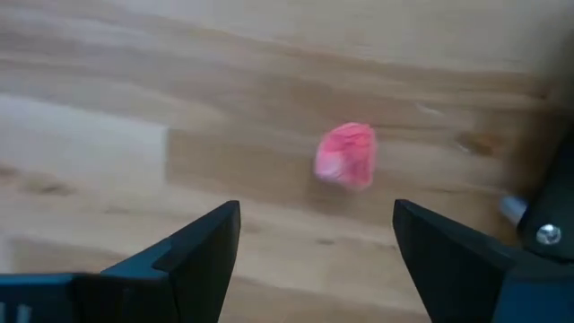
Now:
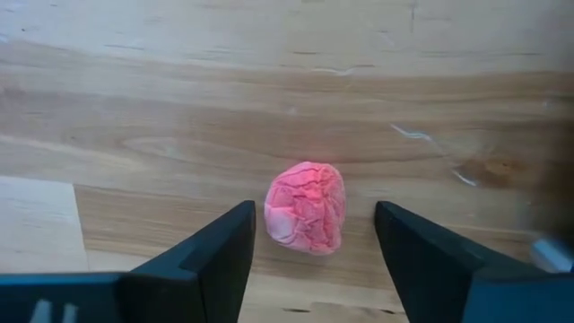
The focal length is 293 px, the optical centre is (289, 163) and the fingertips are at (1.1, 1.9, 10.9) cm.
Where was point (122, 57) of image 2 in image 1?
[224, 32]
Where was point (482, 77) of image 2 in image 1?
[481, 74]
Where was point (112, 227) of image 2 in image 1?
[194, 164]
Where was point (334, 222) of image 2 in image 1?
[370, 163]
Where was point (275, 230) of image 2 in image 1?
[328, 168]
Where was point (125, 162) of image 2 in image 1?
[212, 113]
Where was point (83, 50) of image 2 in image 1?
[195, 24]
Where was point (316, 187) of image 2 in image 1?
[362, 138]
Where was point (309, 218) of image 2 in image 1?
[355, 159]
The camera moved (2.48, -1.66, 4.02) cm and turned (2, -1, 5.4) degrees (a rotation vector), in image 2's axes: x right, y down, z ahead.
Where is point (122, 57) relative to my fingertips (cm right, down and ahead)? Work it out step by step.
Same point in image 1: (224, 32)
Lens distortion: small
Corrected for the turn = (224, 32) rotated by (-2, 1, -5.4) degrees = (219, 51)
Shift in x = 219 - 122 = 97 px
Pixels from centre = 219 - 289 = -70 px
Depth = (focal length * move right - pixels from centre * move ahead) / shift = (293 * 2.48 - (-70) * 4.02) / 97 = (726.64 - (-281.4)) / 97 = 1008.04 / 97 = 10.4 cm
Right of the camera = (x - centre x) * depth / focal length = (122 - 289) * 10.4 / 293 = -5.9 cm
Down from the camera = (y - centre y) * depth / focal length = (57 - 163) * 10.4 / 293 = -3.8 cm
From the fingertips = (right, down, depth) - fingertips = (-5.9, -3.8, 10.4) - (1.1, 1.9, 10.9) = (-7.0, -5.7, -0.5) cm
Between the fingers? no
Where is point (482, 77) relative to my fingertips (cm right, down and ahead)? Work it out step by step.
Same point in image 1: (481, 74)
Lens distortion: small, but the point shifts too little to triangulate reliably
Depth ≈ 9.1 cm
Right of the camera = (x - centre x) * depth / focal length = (482 - 289) * 9.1 / 293 = 6.0 cm
Down from the camera = (y - centre y) * depth / focal length = (77 - 163) * 9.1 / 293 = -2.7 cm
From the fingertips = (right, down, depth) - fingertips = (6.0, -2.7, 9.1) - (1.1, 1.9, 10.9) = (4.9, -4.6, -1.8) cm
Between the fingers? no
